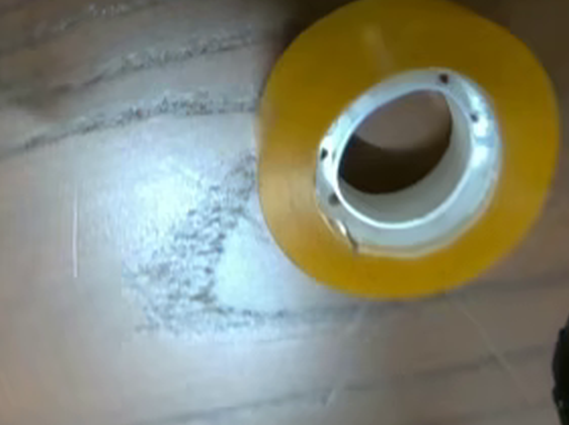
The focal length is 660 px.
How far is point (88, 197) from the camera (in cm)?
13.8
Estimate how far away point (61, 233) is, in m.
0.141
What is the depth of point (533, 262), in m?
0.146
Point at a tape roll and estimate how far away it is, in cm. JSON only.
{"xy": [401, 243], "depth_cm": 12.3}
